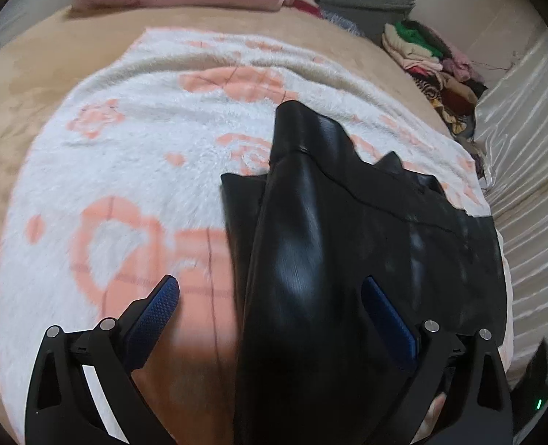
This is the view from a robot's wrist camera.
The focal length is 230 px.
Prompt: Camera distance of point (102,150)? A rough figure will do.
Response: Approximately 6 in

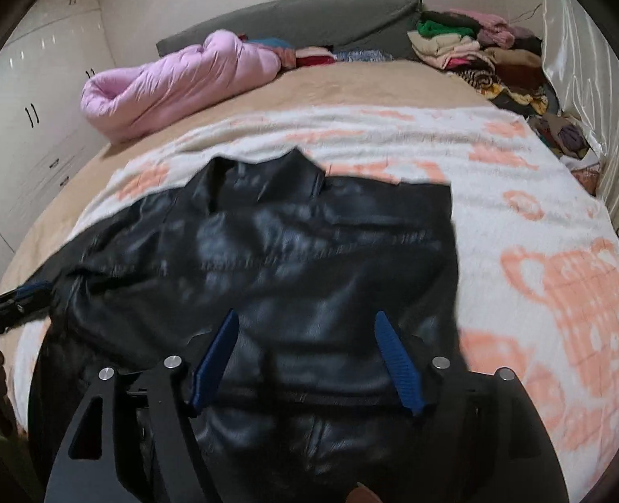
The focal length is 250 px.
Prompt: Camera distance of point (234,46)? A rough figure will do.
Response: Approximately 28 in

